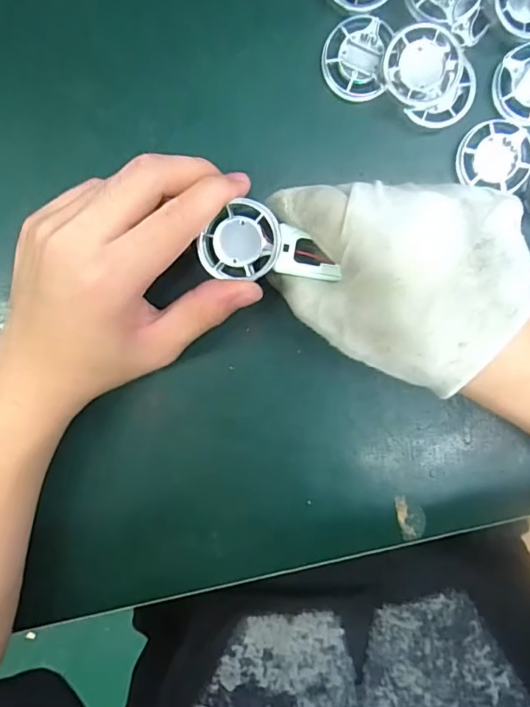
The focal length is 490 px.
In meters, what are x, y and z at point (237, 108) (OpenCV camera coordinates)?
(-0.015, -0.133, 0.264)

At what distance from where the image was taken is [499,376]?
0.21 m

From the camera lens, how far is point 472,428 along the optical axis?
290mm

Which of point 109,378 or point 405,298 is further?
point 109,378

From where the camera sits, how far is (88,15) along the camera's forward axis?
25.2 centimetres

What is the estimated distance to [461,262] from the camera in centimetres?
19.4

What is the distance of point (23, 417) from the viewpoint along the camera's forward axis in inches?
9.27

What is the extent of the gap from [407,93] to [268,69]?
74 mm

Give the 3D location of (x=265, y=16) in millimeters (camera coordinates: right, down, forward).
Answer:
(0, -174, 252)

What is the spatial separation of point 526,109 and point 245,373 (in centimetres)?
20.5

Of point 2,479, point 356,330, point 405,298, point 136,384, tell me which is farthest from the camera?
point 136,384

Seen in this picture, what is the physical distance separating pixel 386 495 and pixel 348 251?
0.544 ft

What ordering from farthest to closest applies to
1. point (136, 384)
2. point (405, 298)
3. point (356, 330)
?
1. point (136, 384)
2. point (356, 330)
3. point (405, 298)

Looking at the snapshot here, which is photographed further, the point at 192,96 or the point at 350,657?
the point at 350,657

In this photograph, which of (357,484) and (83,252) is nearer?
(83,252)

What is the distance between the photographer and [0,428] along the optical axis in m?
0.23

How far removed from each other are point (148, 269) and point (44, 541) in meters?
0.20

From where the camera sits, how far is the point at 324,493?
0.30 meters

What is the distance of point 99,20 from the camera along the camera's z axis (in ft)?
0.83

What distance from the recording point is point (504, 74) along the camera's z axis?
0.25 m

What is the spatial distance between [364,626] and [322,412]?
16.3 cm

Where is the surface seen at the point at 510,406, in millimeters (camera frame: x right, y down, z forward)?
(108, 23, 214)

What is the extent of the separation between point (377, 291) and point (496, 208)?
0.214 feet
